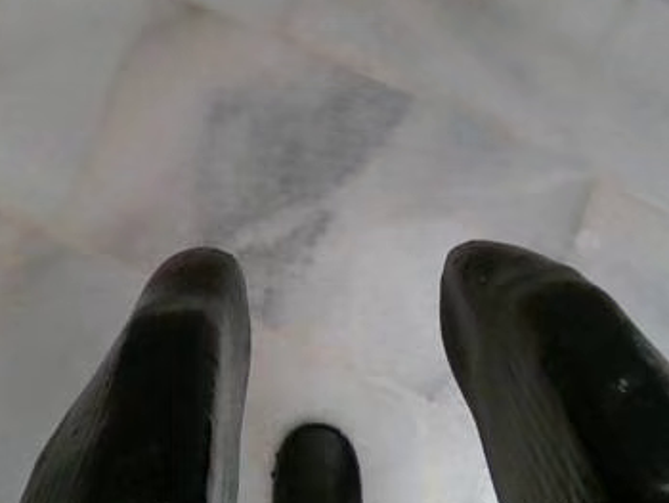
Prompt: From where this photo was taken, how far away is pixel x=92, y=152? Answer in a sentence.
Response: Pixel x=92, y=152 is at a depth of 66.2 centimetres.

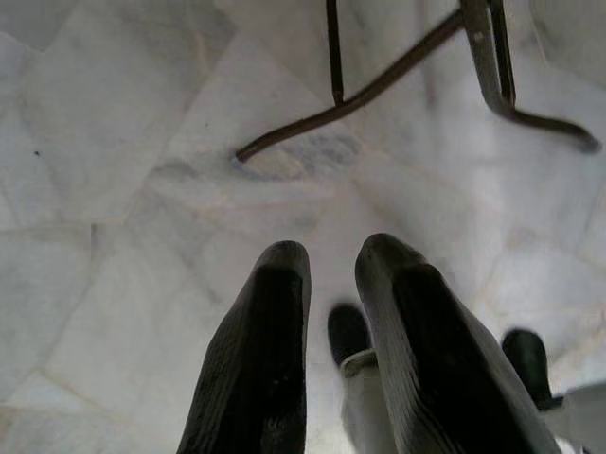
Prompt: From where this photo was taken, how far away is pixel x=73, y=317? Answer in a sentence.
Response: Pixel x=73, y=317 is at a depth of 68.5 centimetres.

